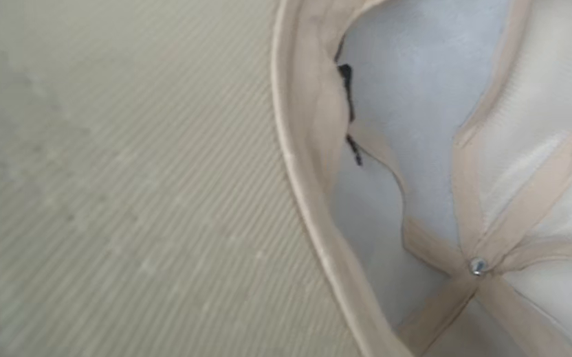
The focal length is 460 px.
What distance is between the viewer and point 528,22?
0.171 m

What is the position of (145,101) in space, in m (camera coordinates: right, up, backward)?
(-0.018, 0.010, -0.068)

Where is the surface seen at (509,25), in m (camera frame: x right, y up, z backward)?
(0.088, 0.056, -0.167)

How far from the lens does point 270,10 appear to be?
0.090m

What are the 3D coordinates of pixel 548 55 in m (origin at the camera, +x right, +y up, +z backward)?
(0.111, 0.049, -0.176)

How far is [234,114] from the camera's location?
7.5 cm

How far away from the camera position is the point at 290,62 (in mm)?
94

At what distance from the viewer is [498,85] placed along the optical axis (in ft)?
0.609

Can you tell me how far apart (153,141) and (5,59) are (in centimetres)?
1.8

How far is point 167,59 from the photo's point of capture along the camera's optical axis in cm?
7.3

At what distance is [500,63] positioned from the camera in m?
0.177

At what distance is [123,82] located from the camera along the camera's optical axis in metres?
0.067

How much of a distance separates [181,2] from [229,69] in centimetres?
1.3

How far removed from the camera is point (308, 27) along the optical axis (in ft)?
0.340
